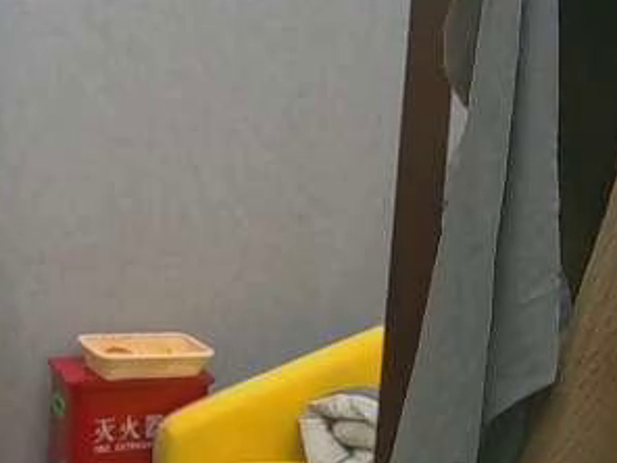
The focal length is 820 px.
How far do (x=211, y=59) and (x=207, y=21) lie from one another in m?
0.08

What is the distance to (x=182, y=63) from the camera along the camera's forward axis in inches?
71.67

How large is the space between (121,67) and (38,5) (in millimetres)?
211

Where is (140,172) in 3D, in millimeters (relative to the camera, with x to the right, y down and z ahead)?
(-367, -129, 1779)

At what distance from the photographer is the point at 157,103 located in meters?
1.79

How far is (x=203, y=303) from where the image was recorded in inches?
73.52

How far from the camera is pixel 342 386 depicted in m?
1.70

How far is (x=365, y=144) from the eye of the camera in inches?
82.36

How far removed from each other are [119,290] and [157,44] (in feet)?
1.77

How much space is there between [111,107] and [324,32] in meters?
0.57

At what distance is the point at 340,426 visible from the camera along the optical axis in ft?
5.42

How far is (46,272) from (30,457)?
394 millimetres

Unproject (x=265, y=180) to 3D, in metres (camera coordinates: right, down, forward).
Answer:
(-0.104, -0.118, 1.948)

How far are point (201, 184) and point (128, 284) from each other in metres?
0.28

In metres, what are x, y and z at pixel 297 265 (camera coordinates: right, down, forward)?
(-0.031, 0.085, 2.003)

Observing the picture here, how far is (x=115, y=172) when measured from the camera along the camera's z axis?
1748 mm

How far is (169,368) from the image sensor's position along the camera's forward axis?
5.239 ft

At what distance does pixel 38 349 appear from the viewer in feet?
5.45
